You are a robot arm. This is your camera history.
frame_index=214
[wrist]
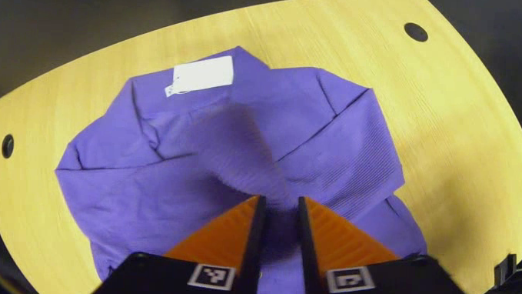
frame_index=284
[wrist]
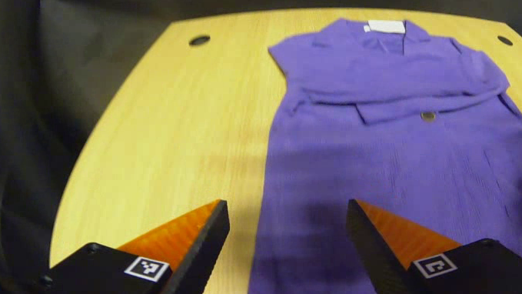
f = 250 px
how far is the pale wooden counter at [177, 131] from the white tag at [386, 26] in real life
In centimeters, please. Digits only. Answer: 55.2
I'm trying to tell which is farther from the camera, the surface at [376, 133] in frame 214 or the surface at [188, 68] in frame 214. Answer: surface at [188, 68] in frame 214
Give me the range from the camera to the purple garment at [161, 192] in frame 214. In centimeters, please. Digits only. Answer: 30.8
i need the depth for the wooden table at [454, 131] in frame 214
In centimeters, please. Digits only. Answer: 32.3
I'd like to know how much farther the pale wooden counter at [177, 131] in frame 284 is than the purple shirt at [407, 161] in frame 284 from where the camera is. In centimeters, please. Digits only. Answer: 10.9
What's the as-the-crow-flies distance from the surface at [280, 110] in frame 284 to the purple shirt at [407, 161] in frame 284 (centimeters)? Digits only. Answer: 20.9
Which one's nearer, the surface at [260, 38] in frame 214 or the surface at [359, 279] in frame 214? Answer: surface at [359, 279] in frame 214
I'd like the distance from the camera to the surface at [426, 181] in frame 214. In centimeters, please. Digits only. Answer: 30.6
